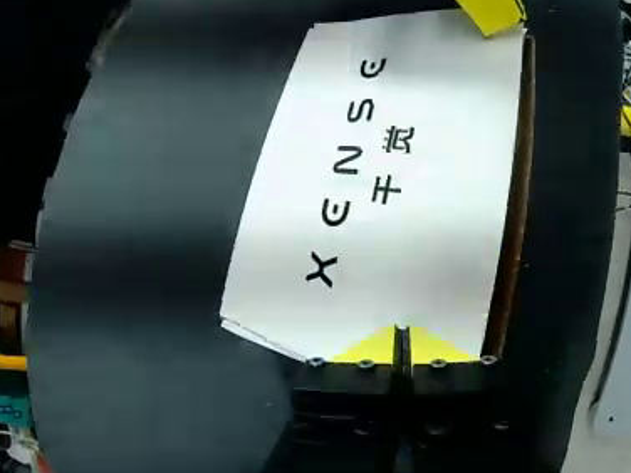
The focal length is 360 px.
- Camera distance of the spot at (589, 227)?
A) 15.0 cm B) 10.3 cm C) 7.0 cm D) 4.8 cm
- A
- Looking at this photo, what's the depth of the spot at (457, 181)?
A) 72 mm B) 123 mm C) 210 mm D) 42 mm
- B
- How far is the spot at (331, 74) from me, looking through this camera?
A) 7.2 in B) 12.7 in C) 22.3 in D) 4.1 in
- A
